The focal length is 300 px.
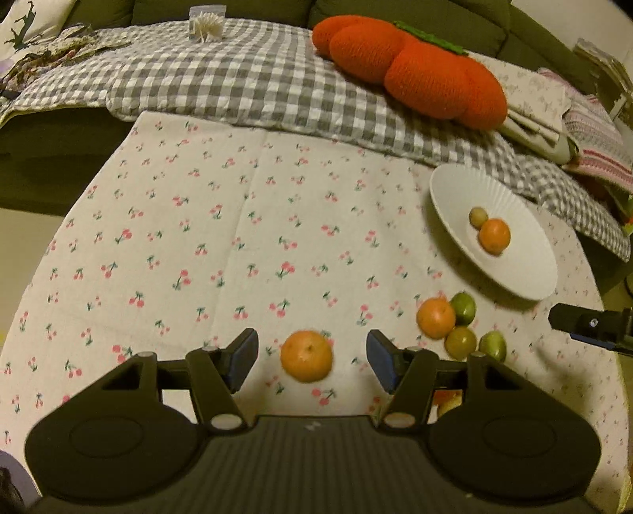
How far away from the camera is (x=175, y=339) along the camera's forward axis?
194 mm

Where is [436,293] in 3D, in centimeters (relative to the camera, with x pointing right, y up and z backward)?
(12.0, -2.7, -26.8)

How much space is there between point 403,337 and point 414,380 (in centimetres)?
16.2

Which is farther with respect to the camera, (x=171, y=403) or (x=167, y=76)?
(x=167, y=76)

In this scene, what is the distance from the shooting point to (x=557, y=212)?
417 millimetres

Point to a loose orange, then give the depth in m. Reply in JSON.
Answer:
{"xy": [306, 356], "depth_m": 0.185}

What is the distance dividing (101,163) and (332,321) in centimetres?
46.5

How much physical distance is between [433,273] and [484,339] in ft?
0.28

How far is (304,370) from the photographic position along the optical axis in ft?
0.61

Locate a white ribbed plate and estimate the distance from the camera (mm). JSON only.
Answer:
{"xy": [514, 272], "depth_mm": 299}

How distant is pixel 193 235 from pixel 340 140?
23.2 cm

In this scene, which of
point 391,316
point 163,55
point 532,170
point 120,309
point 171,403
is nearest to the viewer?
point 171,403

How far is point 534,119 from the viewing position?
1.507 feet

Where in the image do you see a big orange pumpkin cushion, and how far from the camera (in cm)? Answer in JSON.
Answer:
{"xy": [415, 67], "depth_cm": 31.1}

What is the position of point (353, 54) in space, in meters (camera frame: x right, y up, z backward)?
(0.056, 0.296, -0.332)

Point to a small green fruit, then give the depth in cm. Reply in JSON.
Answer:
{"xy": [478, 216], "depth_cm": 32.6}

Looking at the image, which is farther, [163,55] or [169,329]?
[163,55]

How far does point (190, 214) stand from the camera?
0.845 ft

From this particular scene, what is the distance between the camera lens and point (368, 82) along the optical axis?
0.38m

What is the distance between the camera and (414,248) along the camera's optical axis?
0.30 meters

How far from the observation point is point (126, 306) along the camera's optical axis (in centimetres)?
19.6

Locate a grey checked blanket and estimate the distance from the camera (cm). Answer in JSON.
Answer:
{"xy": [237, 79], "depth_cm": 32.9}
